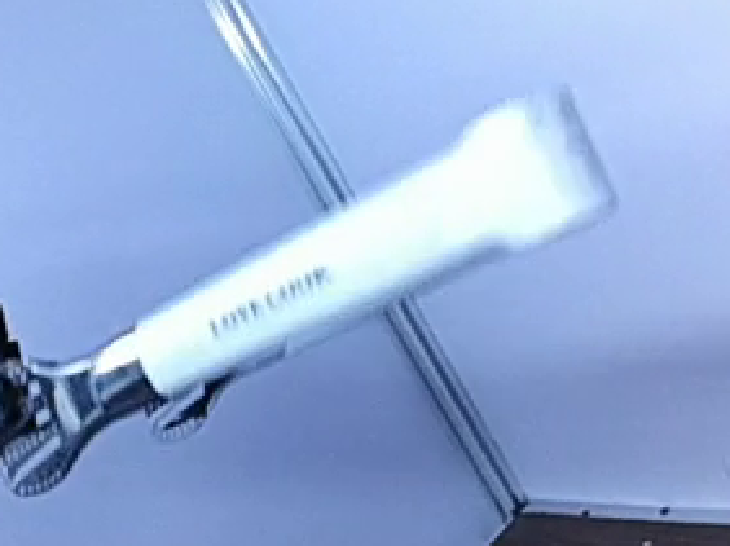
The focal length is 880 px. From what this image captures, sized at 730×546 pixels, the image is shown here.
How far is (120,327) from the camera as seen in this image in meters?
0.788

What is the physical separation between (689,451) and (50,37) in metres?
0.709

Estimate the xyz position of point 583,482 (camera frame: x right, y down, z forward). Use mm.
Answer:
(230, 222, 893)

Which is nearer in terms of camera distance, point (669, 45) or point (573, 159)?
point (573, 159)

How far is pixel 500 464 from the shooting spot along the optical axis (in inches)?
38.10

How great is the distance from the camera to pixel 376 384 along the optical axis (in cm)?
92.7

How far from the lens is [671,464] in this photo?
0.768 m

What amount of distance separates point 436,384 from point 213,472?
0.890 feet

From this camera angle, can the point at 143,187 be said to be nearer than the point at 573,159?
No

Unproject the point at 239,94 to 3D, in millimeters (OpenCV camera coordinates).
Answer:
(-130, -184, 891)

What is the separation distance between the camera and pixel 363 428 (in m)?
0.910

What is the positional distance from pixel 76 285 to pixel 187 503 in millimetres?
226

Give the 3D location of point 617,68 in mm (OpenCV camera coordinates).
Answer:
(183, -150, 612)

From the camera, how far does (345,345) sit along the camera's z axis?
91.5cm

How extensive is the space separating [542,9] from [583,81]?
0.063m

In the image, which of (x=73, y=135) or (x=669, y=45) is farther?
(x=73, y=135)

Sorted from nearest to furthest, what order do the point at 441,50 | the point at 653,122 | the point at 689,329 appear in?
1. the point at 653,122
2. the point at 689,329
3. the point at 441,50

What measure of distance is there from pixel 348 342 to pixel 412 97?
0.274 m

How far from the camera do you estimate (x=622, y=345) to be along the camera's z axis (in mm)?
746

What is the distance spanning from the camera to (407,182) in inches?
6.77

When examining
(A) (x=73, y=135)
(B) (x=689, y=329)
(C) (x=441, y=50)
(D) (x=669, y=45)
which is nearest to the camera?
(D) (x=669, y=45)

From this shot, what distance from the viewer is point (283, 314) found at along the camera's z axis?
194 millimetres

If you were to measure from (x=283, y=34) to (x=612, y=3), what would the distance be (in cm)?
39.0
